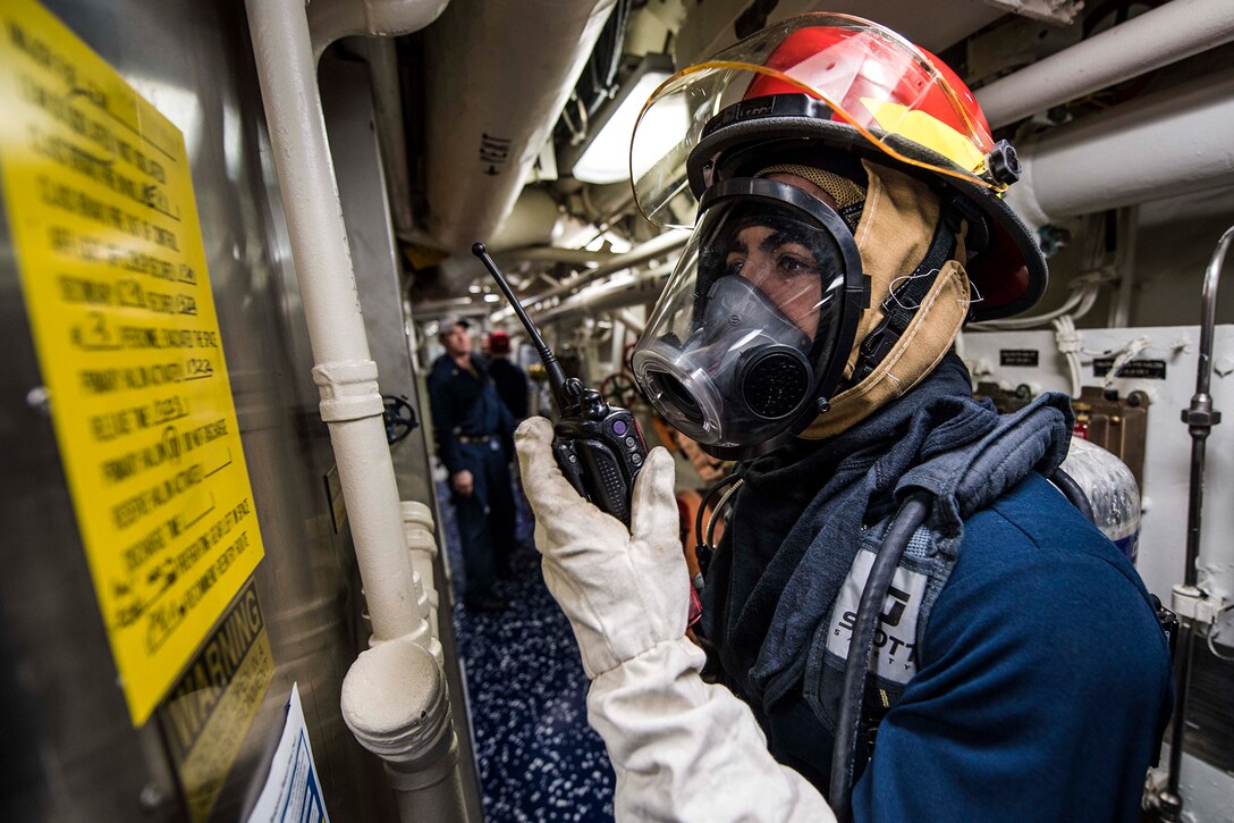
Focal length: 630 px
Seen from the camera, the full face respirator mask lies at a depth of 490 millimeters.
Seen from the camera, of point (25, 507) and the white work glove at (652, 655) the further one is the white work glove at (652, 655).
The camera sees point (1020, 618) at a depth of 362 millimeters.
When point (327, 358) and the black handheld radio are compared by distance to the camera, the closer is point (327, 358).
